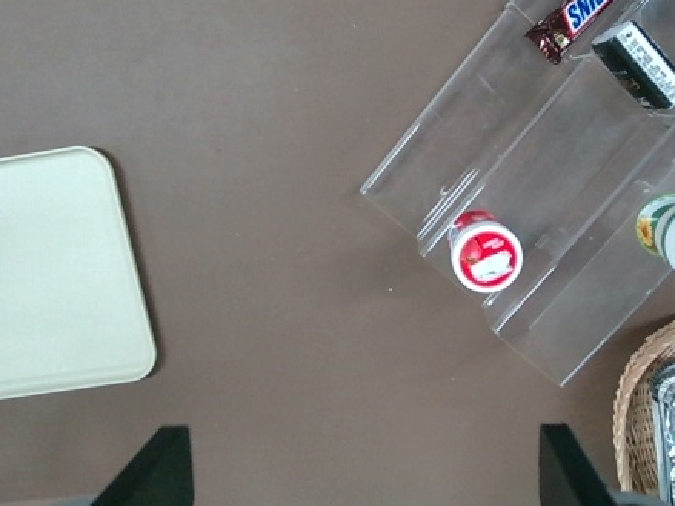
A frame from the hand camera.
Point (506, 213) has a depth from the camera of 60 centimeters.
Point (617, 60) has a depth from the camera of 41 centimeters.
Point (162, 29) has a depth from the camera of 61 centimeters.
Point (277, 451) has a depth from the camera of 70 centimeters.
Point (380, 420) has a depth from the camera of 67 centimeters.
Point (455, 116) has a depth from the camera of 59 centimeters.
